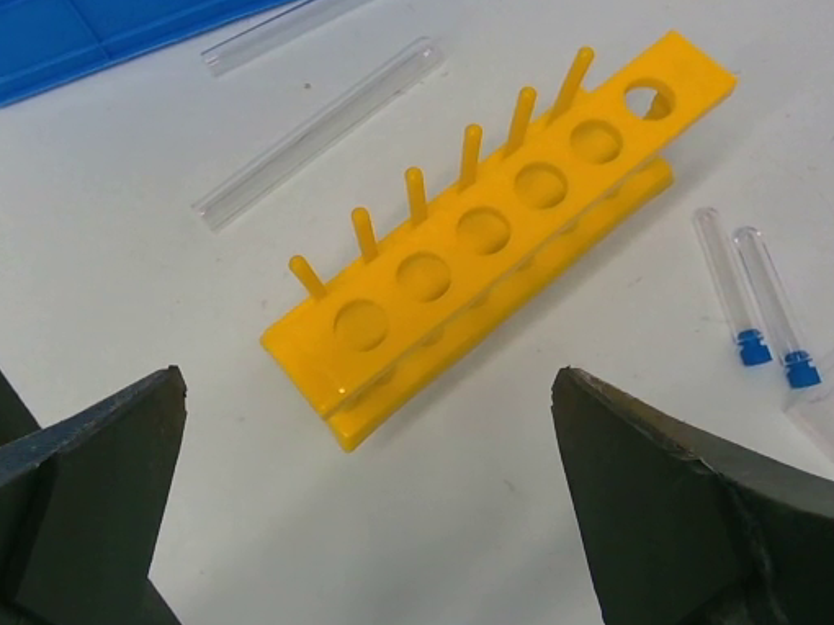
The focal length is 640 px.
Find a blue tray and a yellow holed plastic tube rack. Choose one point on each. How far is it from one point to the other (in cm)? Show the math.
Blue tray: at (31, 2), depth ≈ 36.0 cm
Yellow holed plastic tube rack: at (432, 288), depth ≈ 26.4 cm
Offset in the image plane ≈ 27.4 cm
Depth offset = 36.0 - 26.4 = 9.6 cm
Straight-line distance = √(offset in the image plane² + depth offset²) = √(27.4² + 9.6²) = 29.0 cm
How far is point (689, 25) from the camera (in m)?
0.391
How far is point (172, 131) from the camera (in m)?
0.402
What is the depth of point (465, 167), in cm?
31.7
